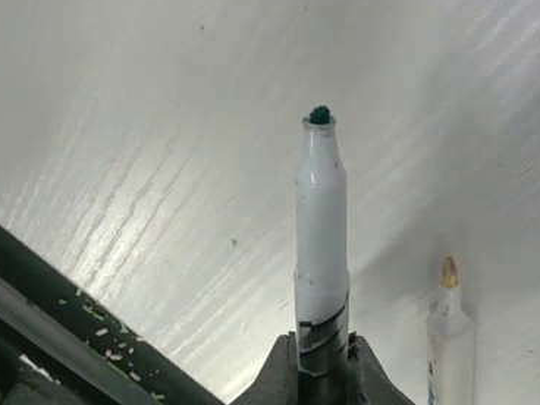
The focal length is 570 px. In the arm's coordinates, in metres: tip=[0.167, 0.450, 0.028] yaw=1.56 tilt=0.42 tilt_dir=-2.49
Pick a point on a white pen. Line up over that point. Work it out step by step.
White pen: at (322, 276)
Where the gripper would land: (341, 306)
Offset right in the image ≈ 0.009 m (as if seen from straight overhead; perspective puts the point's pixel left of the landing spot)
Offset up in the image ≈ 0.040 m
Image right, in the arm's axes = (cos(yaw), sin(yaw)) = (cos(1.56), sin(1.56)) = (0.011, 1.000)
Image up, in the arm's axes = (-sin(yaw), cos(yaw)) = (-1.000, 0.011)
Move = offset right · image right + offset up · image up = 0.009 · (0.011, 1.000) + 0.040 · (-1.000, 0.011) = (-0.040, 0.009) m
Target = tip + move = (0.167, 0.450) + (-0.040, 0.009) = (0.127, 0.459) m
Distance to move = √((-0.040)² + 0.009²) = 0.041 m
Lined up before the move (within 0.02 m)? 0.041 ≥ 0.02, so no
